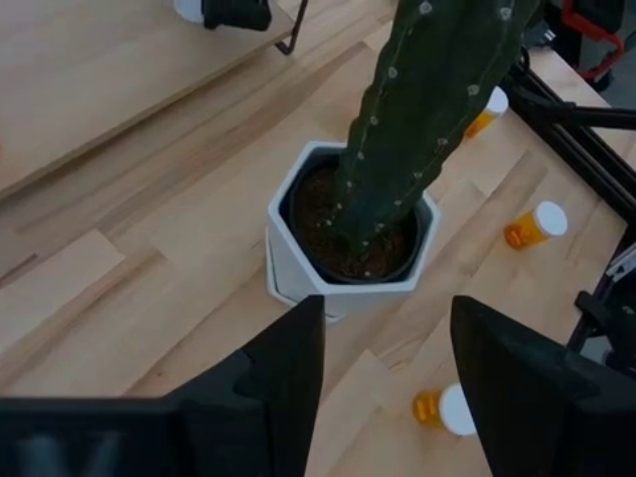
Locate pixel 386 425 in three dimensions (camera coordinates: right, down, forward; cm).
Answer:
(7.0, 19.2, 43.2)

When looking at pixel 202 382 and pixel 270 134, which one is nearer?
pixel 202 382

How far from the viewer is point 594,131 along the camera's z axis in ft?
2.092

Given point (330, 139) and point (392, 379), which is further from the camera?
point (330, 139)

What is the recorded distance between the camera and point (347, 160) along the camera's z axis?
0.281 m

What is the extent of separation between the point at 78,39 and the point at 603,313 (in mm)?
690

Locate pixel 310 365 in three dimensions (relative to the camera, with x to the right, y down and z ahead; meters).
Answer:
(-0.001, 0.025, 0.084)

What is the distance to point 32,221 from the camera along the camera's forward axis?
0.413m

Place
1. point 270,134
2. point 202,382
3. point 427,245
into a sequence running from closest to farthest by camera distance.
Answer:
point 202,382 → point 427,245 → point 270,134

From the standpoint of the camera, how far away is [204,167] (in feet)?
1.557

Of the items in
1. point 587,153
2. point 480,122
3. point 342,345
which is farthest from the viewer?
point 587,153

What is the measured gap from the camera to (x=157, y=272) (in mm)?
426

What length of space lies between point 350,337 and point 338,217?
7.30 inches

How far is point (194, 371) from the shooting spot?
40.5 centimetres

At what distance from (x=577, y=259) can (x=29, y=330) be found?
64.3 cm

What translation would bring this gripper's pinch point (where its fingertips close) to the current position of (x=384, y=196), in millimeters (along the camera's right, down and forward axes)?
(23, -47, 162)

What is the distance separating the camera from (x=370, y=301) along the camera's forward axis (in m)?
0.354

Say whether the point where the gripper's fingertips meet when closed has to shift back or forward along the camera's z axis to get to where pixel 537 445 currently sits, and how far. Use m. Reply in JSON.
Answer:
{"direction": "back", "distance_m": 0.044}

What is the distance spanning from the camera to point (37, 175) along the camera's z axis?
391mm

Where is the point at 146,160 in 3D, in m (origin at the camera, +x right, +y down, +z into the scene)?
(-0.177, -0.080, 0.461)

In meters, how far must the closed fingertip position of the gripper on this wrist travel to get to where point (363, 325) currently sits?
0.363

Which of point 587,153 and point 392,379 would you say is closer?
point 392,379

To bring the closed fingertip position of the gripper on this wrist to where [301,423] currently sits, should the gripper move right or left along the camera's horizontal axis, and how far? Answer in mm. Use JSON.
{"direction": "left", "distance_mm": 22}

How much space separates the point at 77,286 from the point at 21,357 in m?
0.069

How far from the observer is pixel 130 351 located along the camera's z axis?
397mm

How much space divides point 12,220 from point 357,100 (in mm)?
398

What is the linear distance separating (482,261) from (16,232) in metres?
0.497
